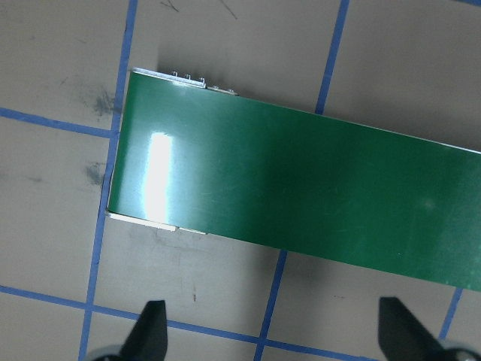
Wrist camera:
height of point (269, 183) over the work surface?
Approximately 7.1 cm.
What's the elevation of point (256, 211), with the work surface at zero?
Approximately 7.2 cm.
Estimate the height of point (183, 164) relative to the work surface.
Approximately 7.0 cm.
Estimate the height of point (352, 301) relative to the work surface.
Approximately 0.0 cm.
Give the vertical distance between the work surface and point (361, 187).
Approximately 7.2 cm.
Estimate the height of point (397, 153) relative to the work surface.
Approximately 7.1 cm.
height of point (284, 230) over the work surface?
Approximately 7.2 cm.
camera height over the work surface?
Approximately 43.5 cm.
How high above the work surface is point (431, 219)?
Approximately 7.1 cm.
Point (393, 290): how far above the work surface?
Approximately 0.0 cm.
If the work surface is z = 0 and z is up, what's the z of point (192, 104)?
Approximately 6.9 cm.
